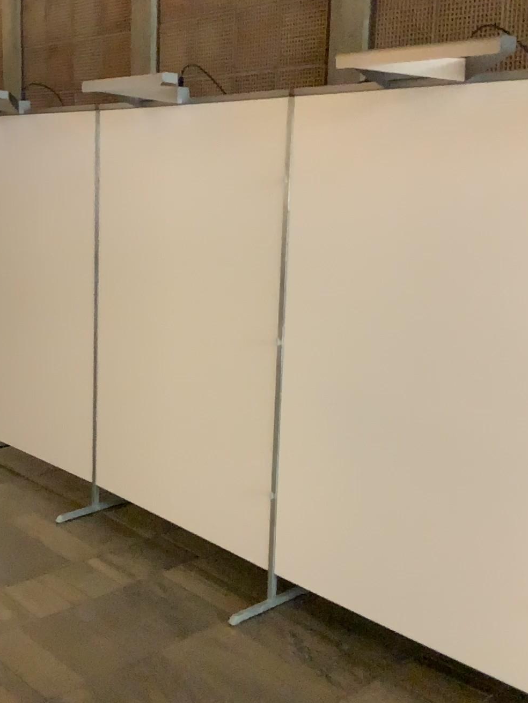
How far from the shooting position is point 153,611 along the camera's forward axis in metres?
3.26

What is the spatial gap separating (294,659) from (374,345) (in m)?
1.12

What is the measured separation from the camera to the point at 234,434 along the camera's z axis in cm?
341

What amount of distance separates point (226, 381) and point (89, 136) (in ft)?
4.62

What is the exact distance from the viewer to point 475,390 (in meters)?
2.62

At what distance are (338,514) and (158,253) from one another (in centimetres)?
135

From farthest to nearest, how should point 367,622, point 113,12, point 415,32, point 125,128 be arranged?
point 113,12 > point 125,128 > point 367,622 > point 415,32

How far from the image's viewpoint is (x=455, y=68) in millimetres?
2351

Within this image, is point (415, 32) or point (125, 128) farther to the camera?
point (125, 128)

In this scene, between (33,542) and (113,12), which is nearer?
(33,542)

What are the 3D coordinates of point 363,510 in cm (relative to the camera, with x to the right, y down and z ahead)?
(34, 55, 299)

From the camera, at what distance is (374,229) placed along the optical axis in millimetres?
2810

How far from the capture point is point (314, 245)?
300 cm

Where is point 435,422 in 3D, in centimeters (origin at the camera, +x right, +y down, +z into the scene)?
(54, 22, 274)

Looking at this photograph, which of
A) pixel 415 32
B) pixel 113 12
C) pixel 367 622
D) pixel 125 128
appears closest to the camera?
pixel 415 32

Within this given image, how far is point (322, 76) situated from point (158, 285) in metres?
1.11

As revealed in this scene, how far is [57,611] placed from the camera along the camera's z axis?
3.22m

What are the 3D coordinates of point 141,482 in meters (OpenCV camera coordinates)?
(-0.56, 0.60, 3.90)

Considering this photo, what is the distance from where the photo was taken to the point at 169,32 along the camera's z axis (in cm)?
379

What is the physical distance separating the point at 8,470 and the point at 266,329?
2.17m

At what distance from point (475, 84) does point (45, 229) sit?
2.47 m

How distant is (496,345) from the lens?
2.56m
